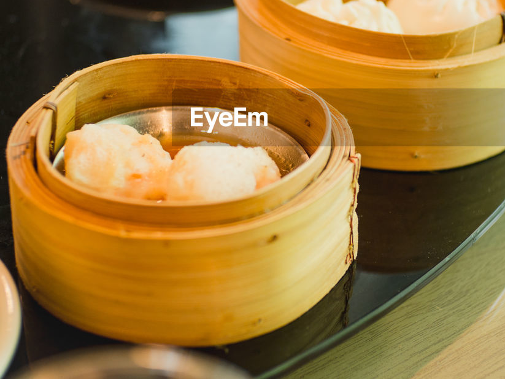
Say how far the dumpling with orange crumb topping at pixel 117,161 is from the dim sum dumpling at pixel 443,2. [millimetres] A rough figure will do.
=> 193 millimeters
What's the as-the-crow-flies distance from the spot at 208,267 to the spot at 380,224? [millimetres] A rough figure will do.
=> 109 millimeters
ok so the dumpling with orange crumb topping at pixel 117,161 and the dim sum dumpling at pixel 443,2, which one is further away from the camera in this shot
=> the dim sum dumpling
